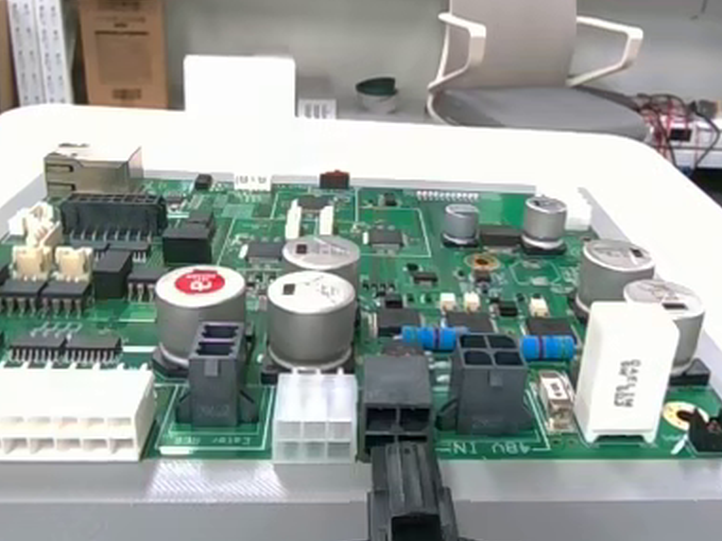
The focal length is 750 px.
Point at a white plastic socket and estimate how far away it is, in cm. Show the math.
Location: (307, 415)
Endpoints: (314, 373), (314, 462)
Size in pixels = 462 - 373 = 89 px
Actual size ≈ 1.6 cm
Distance = focal length * actual size / size in pixels = 750 * 1.6 / 89 = 13.5 cm
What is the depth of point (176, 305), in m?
0.147
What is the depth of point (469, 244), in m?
0.222
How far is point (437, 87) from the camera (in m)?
2.053
